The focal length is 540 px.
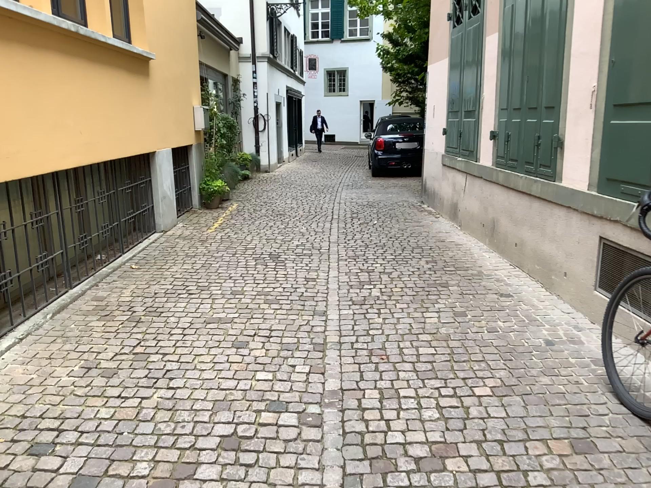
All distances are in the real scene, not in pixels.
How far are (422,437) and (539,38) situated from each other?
3488 mm

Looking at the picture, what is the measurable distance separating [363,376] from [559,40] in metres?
2.93

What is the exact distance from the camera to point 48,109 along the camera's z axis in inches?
152

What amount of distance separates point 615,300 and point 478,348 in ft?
2.85

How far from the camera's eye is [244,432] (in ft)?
8.25

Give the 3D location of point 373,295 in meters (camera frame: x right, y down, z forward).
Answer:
(0.44, 0.41, 4.41)

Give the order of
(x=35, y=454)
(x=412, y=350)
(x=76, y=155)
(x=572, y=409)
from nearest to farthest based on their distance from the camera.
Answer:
(x=35, y=454), (x=572, y=409), (x=412, y=350), (x=76, y=155)

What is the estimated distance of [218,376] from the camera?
9.99ft

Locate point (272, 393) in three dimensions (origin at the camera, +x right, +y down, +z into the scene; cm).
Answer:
(-25, 79, 287)

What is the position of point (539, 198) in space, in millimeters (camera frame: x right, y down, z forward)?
(1828, -384, 4520)

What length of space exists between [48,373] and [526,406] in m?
2.56

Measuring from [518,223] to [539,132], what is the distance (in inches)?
35.1

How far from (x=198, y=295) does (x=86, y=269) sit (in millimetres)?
1117

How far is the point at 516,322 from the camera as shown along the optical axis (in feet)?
12.1

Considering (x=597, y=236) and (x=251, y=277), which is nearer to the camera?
(x=597, y=236)

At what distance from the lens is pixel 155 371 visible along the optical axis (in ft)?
10.1

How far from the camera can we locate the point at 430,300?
4.24 m

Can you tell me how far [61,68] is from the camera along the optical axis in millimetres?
4102

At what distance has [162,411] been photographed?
8.79ft

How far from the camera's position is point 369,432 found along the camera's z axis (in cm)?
253

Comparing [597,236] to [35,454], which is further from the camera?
[597,236]

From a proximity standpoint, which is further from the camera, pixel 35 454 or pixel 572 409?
pixel 572 409

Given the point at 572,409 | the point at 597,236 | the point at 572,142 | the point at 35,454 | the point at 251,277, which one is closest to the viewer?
the point at 35,454
